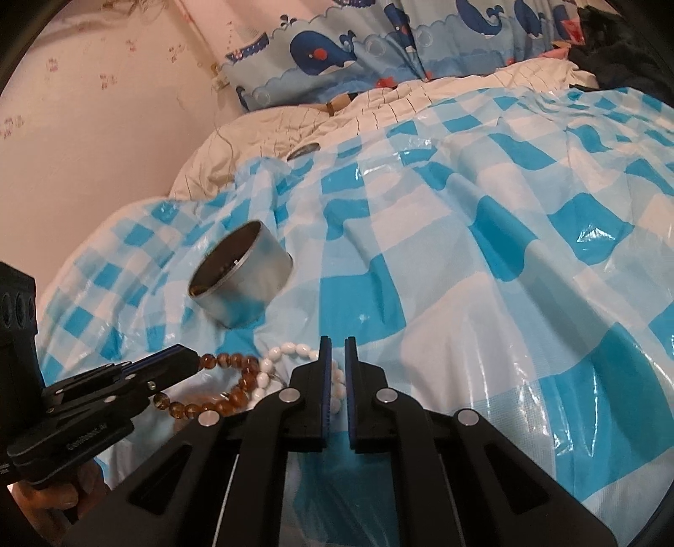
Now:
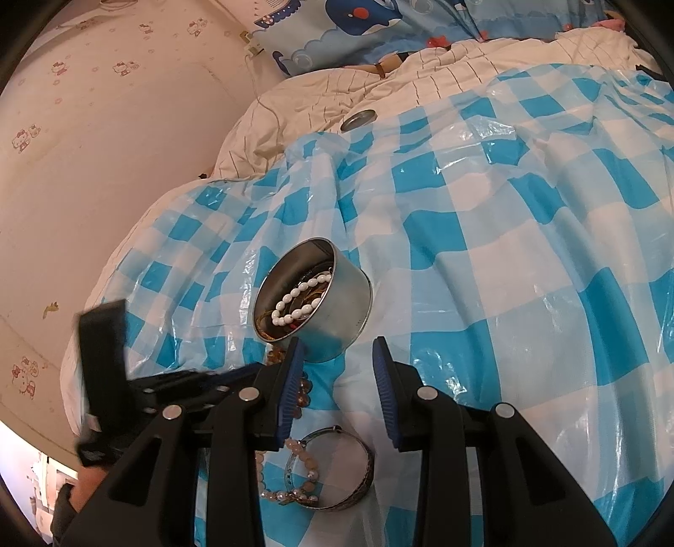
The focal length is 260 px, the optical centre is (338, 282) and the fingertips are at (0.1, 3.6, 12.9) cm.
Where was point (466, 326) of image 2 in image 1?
[367, 267]
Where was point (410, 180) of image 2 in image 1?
[334, 185]
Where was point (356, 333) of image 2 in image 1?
[277, 293]
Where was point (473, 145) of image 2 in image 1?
[392, 155]
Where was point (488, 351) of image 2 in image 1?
[386, 277]
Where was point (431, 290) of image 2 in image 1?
[340, 249]
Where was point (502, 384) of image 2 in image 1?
[401, 299]
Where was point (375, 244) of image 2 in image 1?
[299, 230]
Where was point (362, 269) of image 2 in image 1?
[287, 250]
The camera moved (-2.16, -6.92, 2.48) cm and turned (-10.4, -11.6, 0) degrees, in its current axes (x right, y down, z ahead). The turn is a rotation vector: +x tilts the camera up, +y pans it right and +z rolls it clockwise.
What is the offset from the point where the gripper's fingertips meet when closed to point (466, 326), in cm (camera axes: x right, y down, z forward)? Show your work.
Same point in image 1: (367, 267)
Lens distortion: large, but it has little effect on this depth
Corrected for the turn = (367, 267) rotated by (10.4, 11.6, 0) degrees = (424, 217)
Parallax in y = 217 - 326 = -109 px
Pixels from centre = 217 - 282 = -65 px
Depth = (focal length * move down - pixels from centre * move ahead) / parallax = (260 * (-6.92) - (-65) * 2.48) / (-109) = (-1799.2 - (-161.2)) / (-109) = -1638 / (-109) = 15.0 cm
Right of the camera ~ 8.1 cm
Down from the camera ~ 2.8 cm
Offset = (right, down, depth) - fingertips = (8.1, 2.8, 15.0) - (0.1, 3.6, 12.9) = (8.0, -0.8, 2.1) cm
Would the fingertips close on that exact spot? no
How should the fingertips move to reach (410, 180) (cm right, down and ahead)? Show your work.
Same point in image 1: (334, 185)
Lens distortion: small
Corrected for the turn = (334, 185) rotated by (10.4, 11.6, 0) degrees = (389, 124)
Parallax in y = 124 - 180 = -56 px
Pixels from centre = 124 - 282 = -158 px
Depth = (focal length * move down - pixels from centre * move ahead) / parallax = (260 * (-6.92) - (-158) * 2.48) / (-56) = (-1799.2 - (-391.84)) / (-56) = -1407.36 / (-56) = 25.1 cm
Right of the camera ~ 7.5 cm
Down from the camera ~ -10.8 cm
Offset = (right, down, depth) - fingertips = (7.5, -10.8, 25.1) - (0.1, 3.6, 12.9) = (7.4, -14.4, 12.2) cm
Would the fingertips close on that exact spot? no
